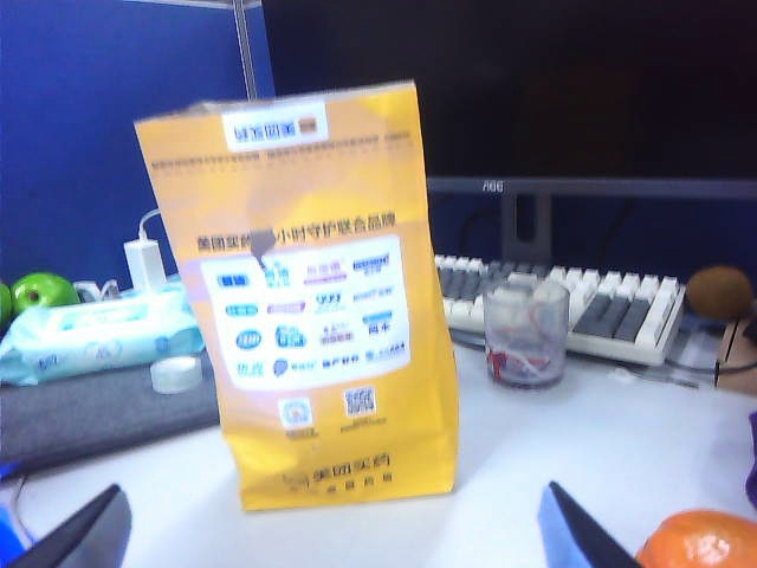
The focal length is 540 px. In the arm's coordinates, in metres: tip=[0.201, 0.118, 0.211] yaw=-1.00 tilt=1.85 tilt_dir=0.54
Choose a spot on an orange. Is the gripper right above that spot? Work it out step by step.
Orange: at (698, 539)
Going straight down, the gripper lands: below the picture
Gap right in the picture: about 0.139 m
Gap up in the picture: about 0.124 m
Picture right, in the arm's axes = (cos(yaw), sin(yaw)) = (cos(-1.00), sin(-1.00)) = (0.540, -0.841)
Picture up, in the arm's axes = (-sin(yaw), cos(yaw)) = (0.841, 0.540)
Move = gap right * picture right + gap up * picture up = 0.139 * (0.540, -0.841) + 0.124 * (0.841, 0.540) = (0.179, -0.050) m
Goal = tip + move = (0.201, 0.118) + (0.179, -0.050) = (0.380, 0.068) m
Length of the move = sqrt(0.179^2 + (-0.050)^2) = 0.186 m
Lined up (within 0.02 m)? 0.186 >= 0.02, so no
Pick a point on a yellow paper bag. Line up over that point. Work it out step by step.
Yellow paper bag: at (319, 296)
Going straight down, the gripper lands: below the picture
Gap right in the picture: about -0.034 m
Gap up in the picture: about 0.213 m
Picture right, in the arm's axes = (cos(yaw), sin(yaw)) = (cos(-1.00), sin(-1.00)) = (0.540, -0.841)
Picture up, in the arm's axes = (-sin(yaw), cos(yaw)) = (0.841, 0.540)
Move = gap right * picture right + gap up * picture up = -0.034 * (0.540, -0.841) + 0.213 * (0.841, 0.540) = (0.161, 0.144) m
Goal = tip + move = (0.201, 0.118) + (0.161, 0.144) = (0.362, 0.262) m
Length of the move = sqrt(0.161^2 + 0.144^2) = 0.216 m
Lined up before moving (within 0.02 m)? 0.216 >= 0.02, so no
